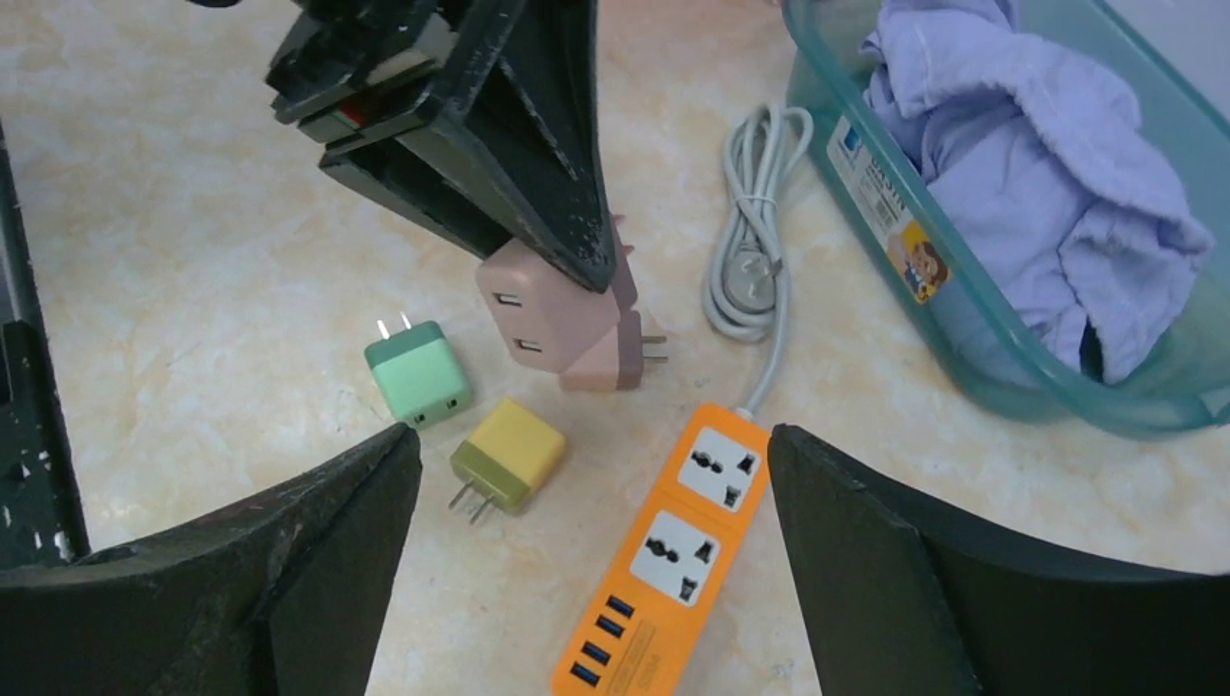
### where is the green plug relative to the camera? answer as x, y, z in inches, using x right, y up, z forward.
(-4.1, -0.1, 12.7)

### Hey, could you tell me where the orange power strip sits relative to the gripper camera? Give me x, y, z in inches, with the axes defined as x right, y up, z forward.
(0.4, -4.8, 10.8)

